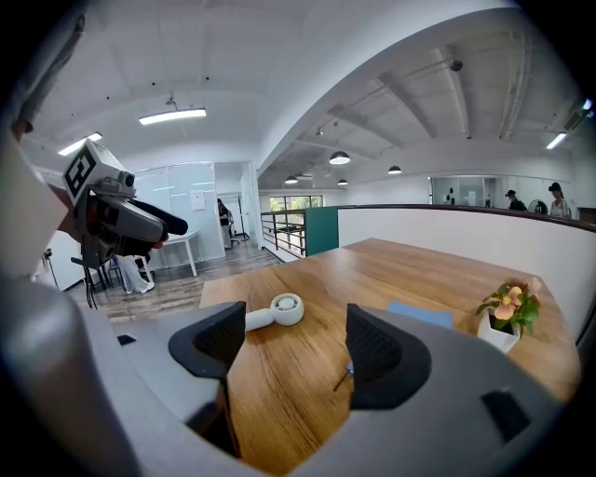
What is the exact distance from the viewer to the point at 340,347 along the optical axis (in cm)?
21.2

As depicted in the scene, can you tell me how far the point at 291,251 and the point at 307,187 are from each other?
4.14m

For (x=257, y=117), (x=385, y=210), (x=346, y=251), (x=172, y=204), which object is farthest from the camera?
(x=257, y=117)

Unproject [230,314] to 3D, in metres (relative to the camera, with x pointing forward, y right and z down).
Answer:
(0.069, -0.039, 0.045)

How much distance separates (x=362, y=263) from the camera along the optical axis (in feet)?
1.83

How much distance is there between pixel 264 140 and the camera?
9.087ft

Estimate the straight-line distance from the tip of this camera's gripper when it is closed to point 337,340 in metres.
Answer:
0.21

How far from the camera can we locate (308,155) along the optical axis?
17.388 feet

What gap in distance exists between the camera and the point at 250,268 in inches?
99.68

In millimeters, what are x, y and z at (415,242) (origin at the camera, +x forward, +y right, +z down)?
(667, 665, 46)

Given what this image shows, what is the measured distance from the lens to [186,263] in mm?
2878

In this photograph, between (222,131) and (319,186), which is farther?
(319,186)

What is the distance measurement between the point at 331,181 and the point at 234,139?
458.5 cm

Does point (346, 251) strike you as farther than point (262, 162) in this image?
No

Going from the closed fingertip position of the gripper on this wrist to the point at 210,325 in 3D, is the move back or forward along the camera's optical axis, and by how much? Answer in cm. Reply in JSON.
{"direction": "back", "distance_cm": 5.4}

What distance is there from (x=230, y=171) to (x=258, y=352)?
16.610 ft

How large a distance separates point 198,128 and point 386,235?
4335mm

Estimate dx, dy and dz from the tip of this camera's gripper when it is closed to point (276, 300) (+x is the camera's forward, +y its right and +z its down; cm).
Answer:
(19.7, -4.6, 9.8)

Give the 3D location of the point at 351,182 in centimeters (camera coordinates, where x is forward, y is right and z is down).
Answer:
(655.8, 262.1, -262.8)

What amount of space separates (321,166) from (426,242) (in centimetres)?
625.2

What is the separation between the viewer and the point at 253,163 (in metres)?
3.36

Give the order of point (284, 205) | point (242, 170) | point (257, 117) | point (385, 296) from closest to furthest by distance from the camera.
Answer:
point (385, 296)
point (257, 117)
point (242, 170)
point (284, 205)

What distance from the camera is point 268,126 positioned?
248.4cm

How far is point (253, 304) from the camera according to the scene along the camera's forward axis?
35.0 centimetres

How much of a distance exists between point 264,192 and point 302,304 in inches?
212.08

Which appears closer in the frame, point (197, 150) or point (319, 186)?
point (197, 150)

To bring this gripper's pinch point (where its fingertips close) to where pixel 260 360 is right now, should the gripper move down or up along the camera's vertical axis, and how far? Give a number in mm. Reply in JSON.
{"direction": "down", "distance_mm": 166}
